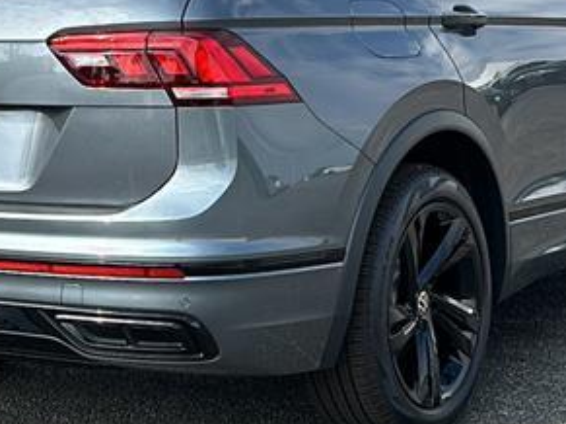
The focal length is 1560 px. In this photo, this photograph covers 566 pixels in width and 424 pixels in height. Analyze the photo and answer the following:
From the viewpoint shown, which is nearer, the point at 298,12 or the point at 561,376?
the point at 298,12

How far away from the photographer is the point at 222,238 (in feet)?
12.4

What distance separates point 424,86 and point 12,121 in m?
1.18

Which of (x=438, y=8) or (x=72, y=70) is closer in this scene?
(x=72, y=70)

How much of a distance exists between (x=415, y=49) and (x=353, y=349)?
0.87m

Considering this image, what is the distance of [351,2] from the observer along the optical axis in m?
4.22

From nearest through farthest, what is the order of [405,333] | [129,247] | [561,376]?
[129,247] → [405,333] → [561,376]

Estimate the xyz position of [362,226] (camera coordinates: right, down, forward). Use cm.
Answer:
(21, 4, 411)

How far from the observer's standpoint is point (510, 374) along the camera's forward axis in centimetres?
527

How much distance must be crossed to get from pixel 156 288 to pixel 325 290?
0.48 metres

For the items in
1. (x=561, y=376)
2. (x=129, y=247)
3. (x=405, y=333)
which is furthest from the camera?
(x=561, y=376)

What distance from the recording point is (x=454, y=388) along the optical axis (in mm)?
4640

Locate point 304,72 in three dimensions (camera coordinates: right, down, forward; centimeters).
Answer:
(5, -35, 397)

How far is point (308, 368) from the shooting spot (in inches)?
160

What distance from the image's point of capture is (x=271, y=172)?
3.85 metres

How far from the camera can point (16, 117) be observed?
3.89m

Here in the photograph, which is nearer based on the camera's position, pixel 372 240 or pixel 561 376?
pixel 372 240

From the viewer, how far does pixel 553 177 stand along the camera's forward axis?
516 centimetres

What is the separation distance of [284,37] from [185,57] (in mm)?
314

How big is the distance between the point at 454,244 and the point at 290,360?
0.81 m

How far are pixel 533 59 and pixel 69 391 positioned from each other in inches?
72.6

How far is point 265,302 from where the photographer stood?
153 inches

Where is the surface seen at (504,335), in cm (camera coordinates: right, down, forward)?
(82, 45, 579)
